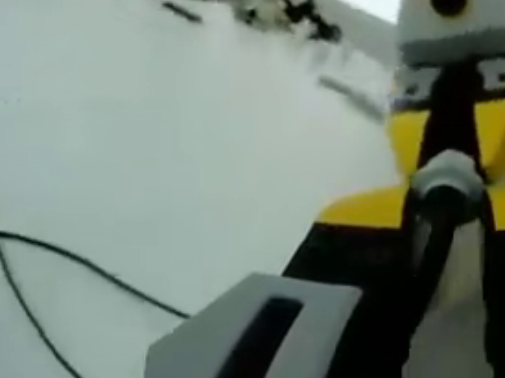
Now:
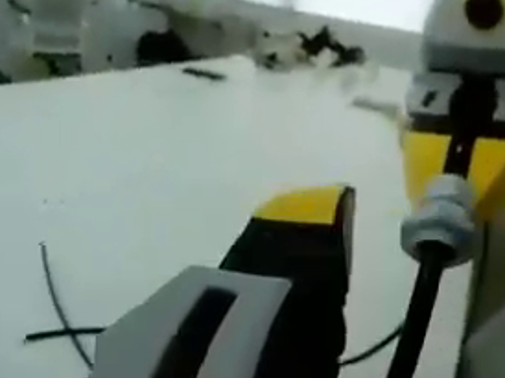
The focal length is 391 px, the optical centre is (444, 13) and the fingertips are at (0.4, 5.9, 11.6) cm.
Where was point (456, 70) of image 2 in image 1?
[434, 65]
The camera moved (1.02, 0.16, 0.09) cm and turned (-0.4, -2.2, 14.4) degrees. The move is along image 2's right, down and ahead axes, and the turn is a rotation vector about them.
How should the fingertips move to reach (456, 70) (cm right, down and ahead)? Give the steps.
In image 1: (434, 65)
Lens distortion: small
Corrected for the turn = (434, 65) rotated by (0.4, 2.2, -14.4) degrees = (462, 61)
Parallax in y = 61 - 70 = -9 px, too small to triangulate
Estimated depth: about 24.7 cm
Right of the camera = (x - centre x) * depth / focal length = (456 - 444) * 24.7 / 391 = 0.8 cm
Down from the camera = (y - centre y) * depth / focal length = (70 - 13) * 24.7 / 391 = 3.6 cm
Offset = (right, down, depth) - fingertips = (0.8, 3.6, 24.7) - (0.4, 5.9, 11.6) = (0.4, -2.3, 13.1) cm
Between the fingers? no
